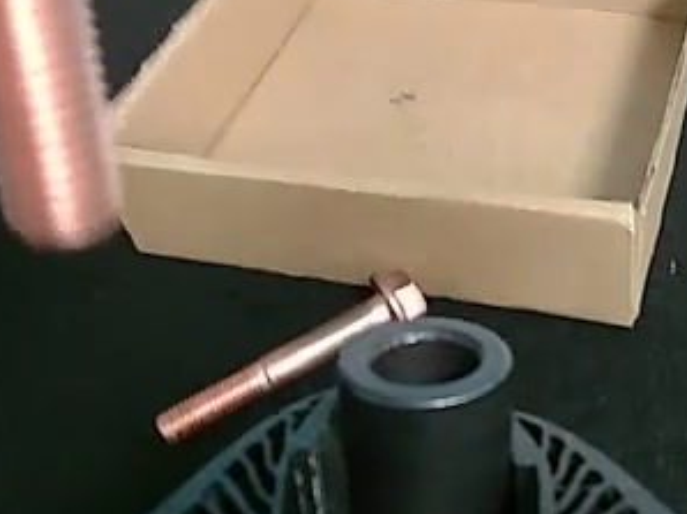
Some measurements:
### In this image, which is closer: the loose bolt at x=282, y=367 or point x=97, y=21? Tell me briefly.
The loose bolt at x=282, y=367, it seems.

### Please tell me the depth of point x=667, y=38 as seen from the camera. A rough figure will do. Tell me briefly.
Point x=667, y=38 sits about 361 millimeters away.

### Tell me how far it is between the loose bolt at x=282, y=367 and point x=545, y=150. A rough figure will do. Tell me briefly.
About 115 millimeters apart.

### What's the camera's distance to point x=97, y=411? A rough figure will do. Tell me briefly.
That's 292 millimeters.

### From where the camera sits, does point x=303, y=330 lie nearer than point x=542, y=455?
No.

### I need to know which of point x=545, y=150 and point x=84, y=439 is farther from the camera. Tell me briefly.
Point x=545, y=150 is the farther one.

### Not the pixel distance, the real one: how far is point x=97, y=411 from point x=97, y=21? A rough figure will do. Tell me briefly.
Roughly 193 millimeters.

